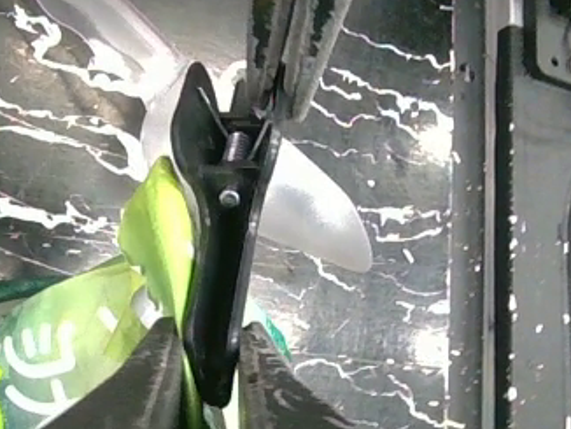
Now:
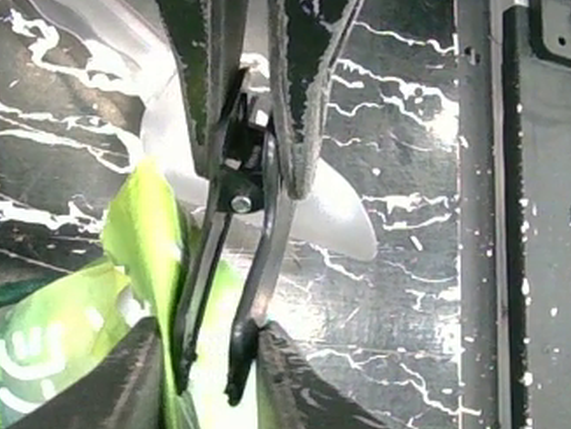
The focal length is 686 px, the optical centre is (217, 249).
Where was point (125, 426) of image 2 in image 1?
[156, 427]
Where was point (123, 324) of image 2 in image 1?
[138, 325]
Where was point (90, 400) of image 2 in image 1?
[119, 400]
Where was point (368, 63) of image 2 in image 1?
[367, 76]
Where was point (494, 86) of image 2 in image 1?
[487, 104]
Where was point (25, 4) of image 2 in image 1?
[29, 0]
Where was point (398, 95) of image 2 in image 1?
[395, 108]
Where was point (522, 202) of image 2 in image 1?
[511, 219]
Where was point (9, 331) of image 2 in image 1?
[17, 328]
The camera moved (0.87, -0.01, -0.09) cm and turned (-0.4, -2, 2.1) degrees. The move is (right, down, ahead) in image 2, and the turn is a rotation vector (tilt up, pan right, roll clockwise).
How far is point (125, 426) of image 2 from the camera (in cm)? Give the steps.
Match in image 1: (156, 427)
Lens distortion: small
Without the rotation = (156, 427) rotated by (0.4, 2, -2.1) degrees = (187, 423)
Parallax in x = 187 - 125 = 62 px
Pixels from centre = 187 - 217 = -30 px
Depth = (focal length * move right - pixels from centre * move ahead) / parallax = (686 * 0.87 - (-30) * (-0.09)) / 62 = (596.82 - 2.7) / 62 = 594.12 / 62 = 9.6 cm
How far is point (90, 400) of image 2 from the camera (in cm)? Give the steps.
Match in image 1: (119, 400)
Lens distortion: small
Without the rotation = (119, 400) rotated by (0.4, 2, -2.1) degrees = (149, 397)
Parallax in x = 149 - 90 = 59 px
Pixels from centre = 149 - 217 = -68 px
Depth = (focal length * move right - pixels from centre * move ahead) / parallax = (686 * 0.87 - (-68) * (-0.09)) / 59 = (596.82 - 6.12) / 59 = 590.7 / 59 = 10.0 cm
